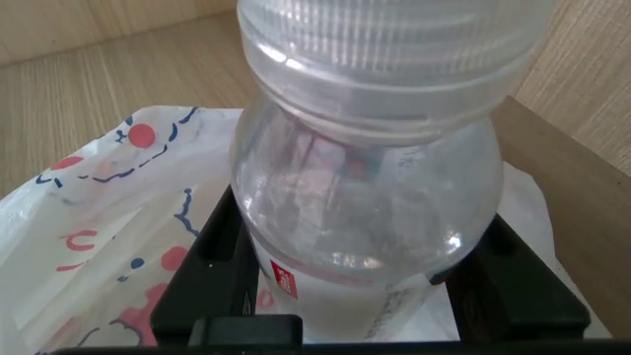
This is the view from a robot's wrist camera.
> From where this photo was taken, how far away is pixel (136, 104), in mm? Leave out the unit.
291
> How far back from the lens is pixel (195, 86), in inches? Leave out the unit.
11.8
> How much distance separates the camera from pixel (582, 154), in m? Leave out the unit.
0.259
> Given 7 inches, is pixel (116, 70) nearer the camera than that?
no
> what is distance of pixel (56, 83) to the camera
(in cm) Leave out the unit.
31.6
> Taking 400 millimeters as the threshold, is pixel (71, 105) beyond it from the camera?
no
